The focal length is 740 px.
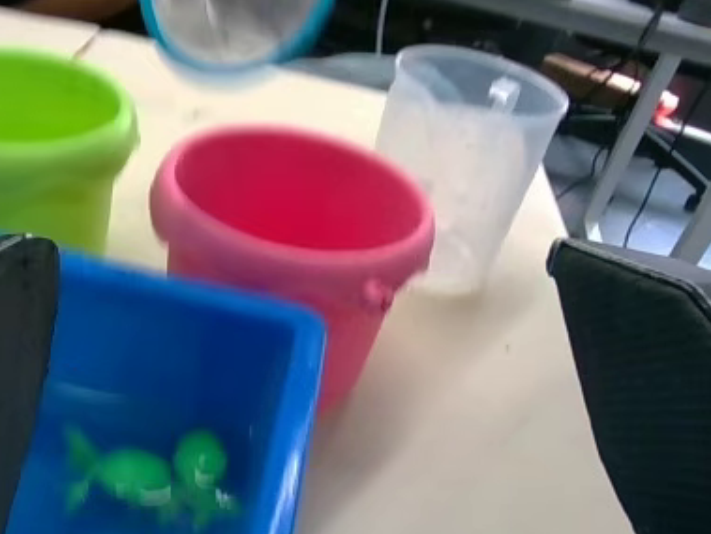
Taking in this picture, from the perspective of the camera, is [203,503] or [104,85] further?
[104,85]

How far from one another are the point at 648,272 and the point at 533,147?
0.307 metres

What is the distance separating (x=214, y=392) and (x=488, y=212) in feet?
0.626

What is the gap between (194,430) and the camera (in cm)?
25.1

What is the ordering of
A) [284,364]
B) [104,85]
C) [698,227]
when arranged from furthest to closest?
[698,227], [104,85], [284,364]

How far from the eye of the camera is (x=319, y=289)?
0.262m

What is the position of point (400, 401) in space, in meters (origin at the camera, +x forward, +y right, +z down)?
(0.343, 0.020, 0.062)

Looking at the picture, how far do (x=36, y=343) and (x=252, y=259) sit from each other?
0.171 meters

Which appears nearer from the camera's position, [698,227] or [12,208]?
[12,208]

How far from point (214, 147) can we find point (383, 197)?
78mm

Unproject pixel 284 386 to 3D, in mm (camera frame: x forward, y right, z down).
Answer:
(215, -21, 35)

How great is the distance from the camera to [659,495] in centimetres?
8.0

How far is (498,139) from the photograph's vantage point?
0.368 metres

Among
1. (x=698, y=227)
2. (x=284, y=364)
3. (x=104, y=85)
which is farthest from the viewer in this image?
(x=698, y=227)

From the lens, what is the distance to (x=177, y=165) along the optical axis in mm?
300

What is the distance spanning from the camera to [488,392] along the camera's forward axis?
0.367 meters

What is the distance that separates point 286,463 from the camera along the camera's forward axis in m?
0.193

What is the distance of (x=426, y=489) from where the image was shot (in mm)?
298

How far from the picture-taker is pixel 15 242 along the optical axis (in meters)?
0.082

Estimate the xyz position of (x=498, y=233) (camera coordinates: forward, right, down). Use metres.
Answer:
(0.395, 0.072, -0.017)

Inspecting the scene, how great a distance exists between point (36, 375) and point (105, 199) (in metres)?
0.227

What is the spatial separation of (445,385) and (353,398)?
5.3cm
